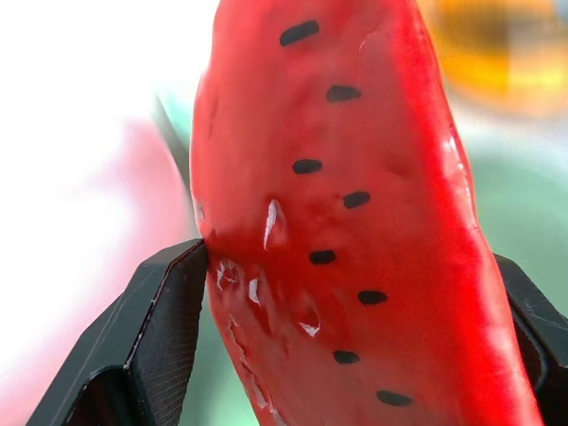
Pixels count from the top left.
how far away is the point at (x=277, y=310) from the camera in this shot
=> 3.1 in
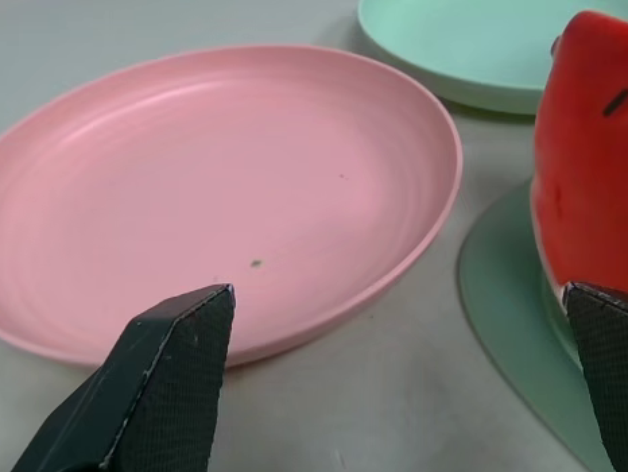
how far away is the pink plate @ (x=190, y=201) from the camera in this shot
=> 8.9 in
